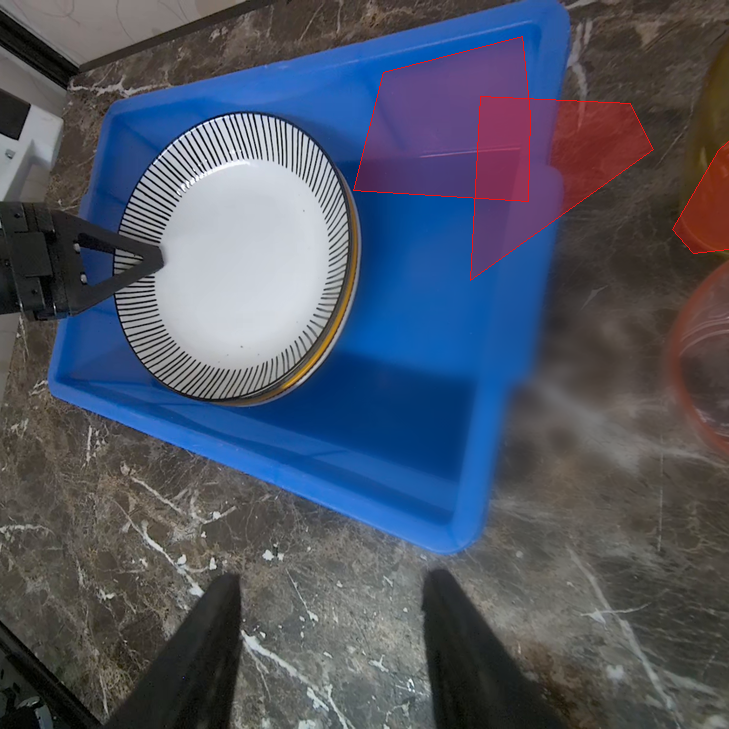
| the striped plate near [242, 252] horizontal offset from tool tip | left 7.1 centimeters |
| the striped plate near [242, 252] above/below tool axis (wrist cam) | up 1.0 centimeters |
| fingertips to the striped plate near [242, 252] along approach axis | 27.9 centimeters |
